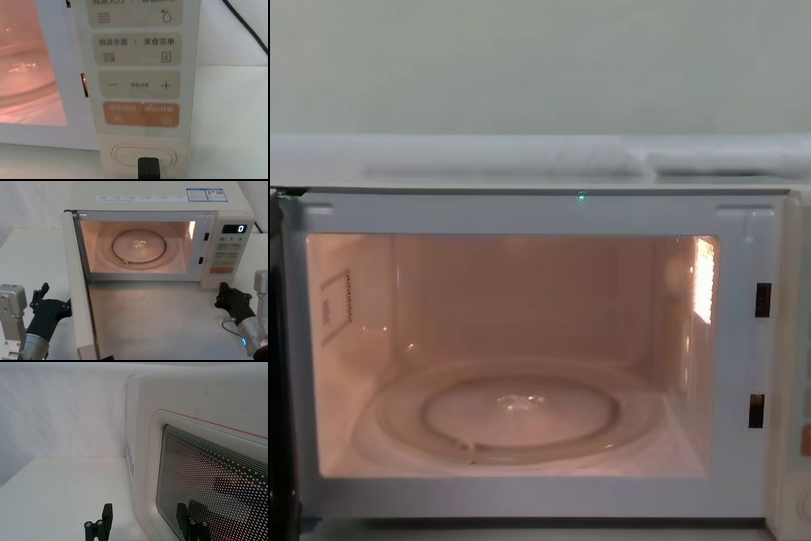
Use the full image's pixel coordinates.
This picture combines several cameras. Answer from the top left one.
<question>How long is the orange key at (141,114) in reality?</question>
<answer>5.9cm</answer>
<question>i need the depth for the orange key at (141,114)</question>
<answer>17.1cm</answer>
